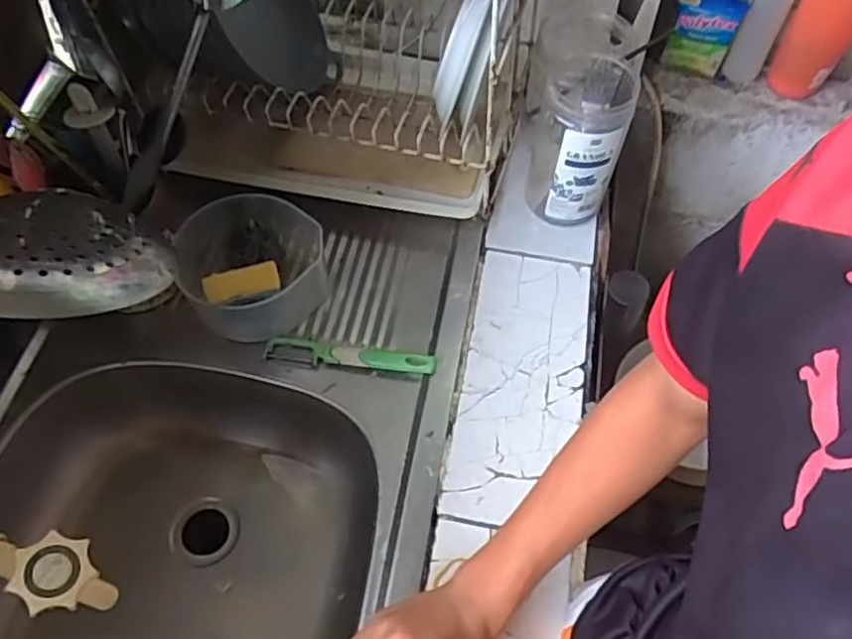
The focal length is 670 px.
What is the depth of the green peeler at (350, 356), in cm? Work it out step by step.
Edge pixels: (267, 345), (435, 368)
True size ≈ 17.1 cm
Size in the image = √((435 - 267)² + (368 - 345)²) = 170 px
Distance = focal length × true size / size in the image = 670 × 17.1 / 170 = 67.4 cm
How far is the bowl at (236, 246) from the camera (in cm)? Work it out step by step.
Edge pixels: (175, 268), (326, 268)
True size ≈ 15.7 cm
Size in the image = 326 - 175 = 151 px
Distance = focal length × true size / size in the image = 670 × 15.7 / 151 = 69.7 cm
